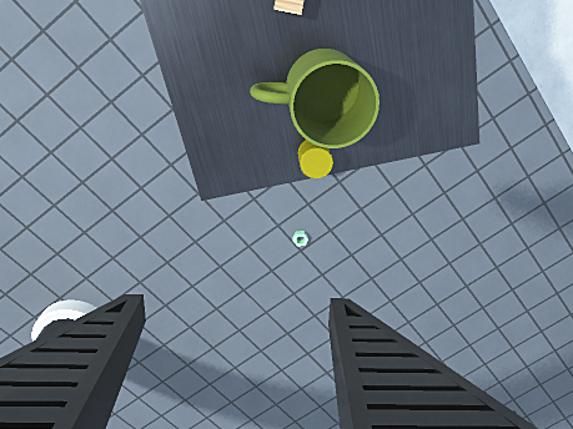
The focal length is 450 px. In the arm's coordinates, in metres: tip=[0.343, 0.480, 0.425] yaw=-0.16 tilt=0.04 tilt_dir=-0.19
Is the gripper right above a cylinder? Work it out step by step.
Cylinder: at (315, 160)
Going straight down, the gripper lands at: (258, 71)
Gap right in the picture ≈ 0.060 m
Gap up in the picture ≈ -0.084 m
Picture right, in the arm's axes = (cos(yaw), sin(yaw)) = (cos(-0.16), sin(-0.16)) = (0.987, -0.159)
Picture up, in the arm's axes = (-sin(yaw), cos(yaw)) = (0.159, 0.987)
Move = gap right × picture right + gap up × picture up = 0.060 × (0.987, -0.159) + (-0.084) × (0.159, 0.987) = (0.046, -0.092) m
New position = tip + move = (0.343, 0.480) + (0.046, -0.092) = (0.389, 0.388) m
Distance to move = √(0.046² + (-0.092)²) = 0.103 m
Lined up (within 0.02 m)? 0.103 ≥ 0.02, so no
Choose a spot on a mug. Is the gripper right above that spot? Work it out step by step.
Mug: at (326, 97)
Going straight down, the gripper lands at: (258, 71)
Gap right in the picture ≈ 0.072 m
Gap up in the picture ≈ -0.025 m
Picture right, in the arm's axes = (cos(yaw), sin(yaw)) = (cos(-0.16), sin(-0.16)) = (0.987, -0.159)
Picture up, in the arm's axes = (-sin(yaw), cos(yaw)) = (0.159, 0.987)
Move = gap right × picture right + gap up × picture up = 0.072 × (0.987, -0.159) + (-0.025) × (0.159, 0.987) = (0.067, -0.036) m
New position = tip + move = (0.343, 0.480) + (0.067, -0.036) = (0.410, 0.444) m
Distance to move = √(0.067² + (-0.036)²) = 0.076 m
Lined up (within 0.02 m)? 0.076 ≥ 0.02, so no
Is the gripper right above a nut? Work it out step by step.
Nut: at (300, 235)
Going straight down, the gripper lands at: (258, 71)
Gap right in the picture ≈ 0.052 m
Gap up in the picture ≈ -0.190 m
Picture right, in the arm's axes = (cos(yaw), sin(yaw)) = (cos(-0.16), sin(-0.16)) = (0.987, -0.159)
Picture up, in the arm's axes = (-sin(yaw), cos(yaw)) = (0.159, 0.987)
Move = gap right × picture right + gap up × picture up = 0.052 × (0.987, -0.159) + (-0.190) × (0.159, 0.987) = (0.021, -0.196) m
New position = tip + move = (0.343, 0.480) + (0.021, -0.196) = (0.364, 0.284) m
Distance to move = √(0.021² + (-0.196)²) = 0.197 m
Lined up (within 0.02 m)? 0.197 ≥ 0.02, so no
